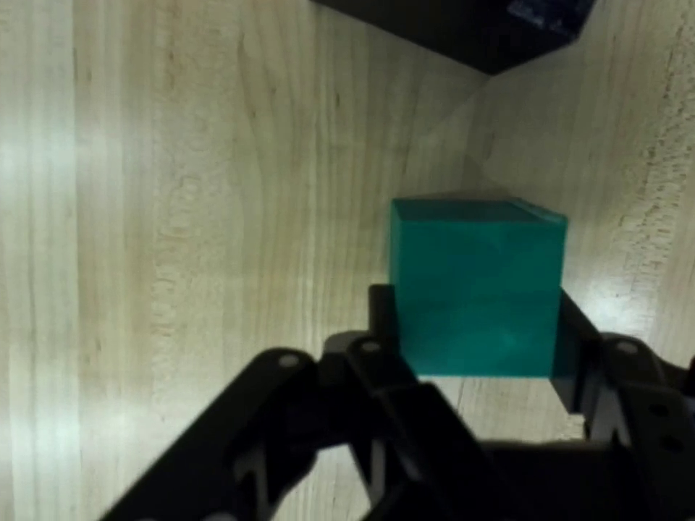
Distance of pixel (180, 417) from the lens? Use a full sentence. The z-distance from the camera to pixel (180, 417) is 208 mm.
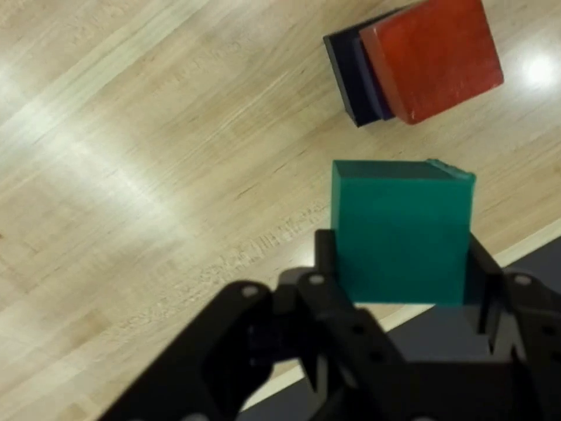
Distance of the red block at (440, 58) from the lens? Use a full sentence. The z-distance from the camera to the red block at (440, 58) is 195 mm.
